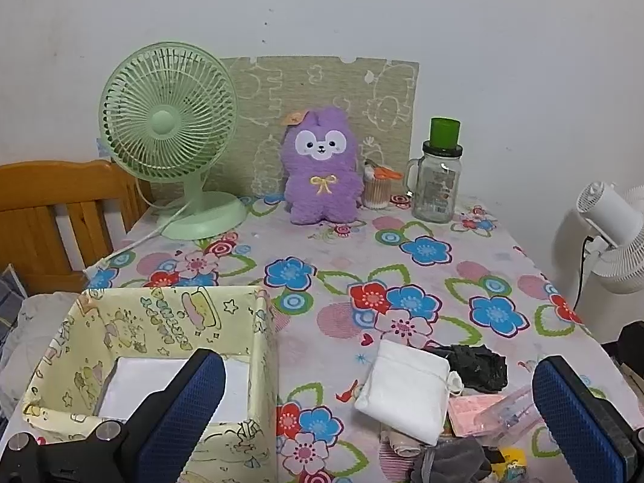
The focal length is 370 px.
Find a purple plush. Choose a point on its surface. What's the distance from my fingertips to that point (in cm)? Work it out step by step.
Where the fingertips would meet: at (375, 342), depth: about 13.1 cm
Purple plush: at (323, 185), depth: about 62.7 cm
Forward = object depth - fingertip depth = 62.7 - 13.1 = 49.6 cm
Right of the fingertips: about -9.0 cm
Down from the fingertips: about -13.8 cm
Total distance = sqrt(forward^2 + right^2 + down^2) = sqrt(49.6^2 + (-9.0)^2 + (-13.8)^2) = 52.3 cm
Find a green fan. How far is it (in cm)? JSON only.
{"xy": [169, 106], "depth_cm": 42.5}
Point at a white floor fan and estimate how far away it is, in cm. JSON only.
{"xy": [638, 226], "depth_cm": 71.0}
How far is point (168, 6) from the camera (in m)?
0.521
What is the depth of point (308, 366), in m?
0.369
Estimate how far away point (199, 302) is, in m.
0.313
